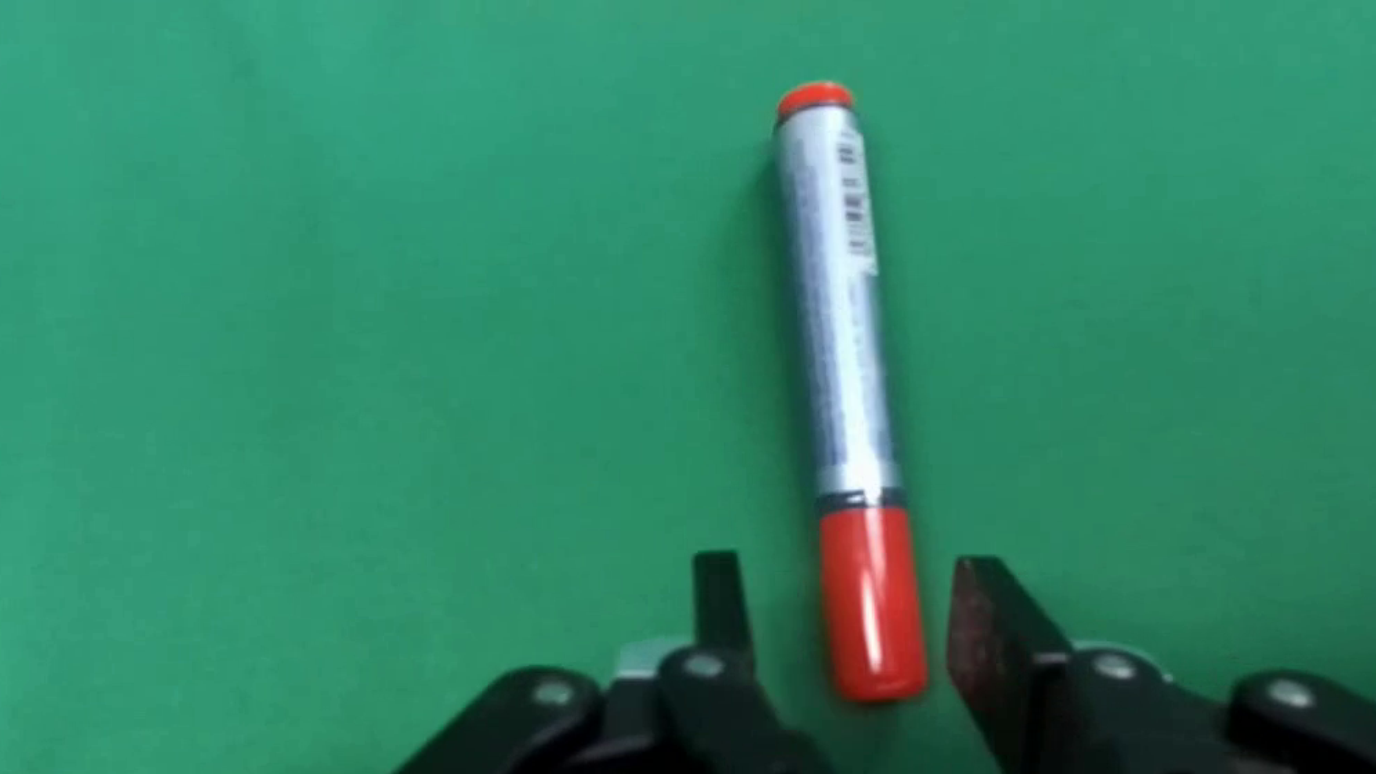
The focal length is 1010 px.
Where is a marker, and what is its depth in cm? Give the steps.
Position in the image: (869, 610)
Edge pixels: (810, 83), (882, 699)
Size in the image = sqrt((882 - 810)^2 + (699 - 83)^2) = 620 px
True size ≈ 13.4 cm
Depth = focal length * true size / size in the image = 1010 * 13.4 / 620 = 21.8 cm
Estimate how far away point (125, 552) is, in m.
0.23
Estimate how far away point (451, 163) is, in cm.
24.5
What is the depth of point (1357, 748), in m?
0.11
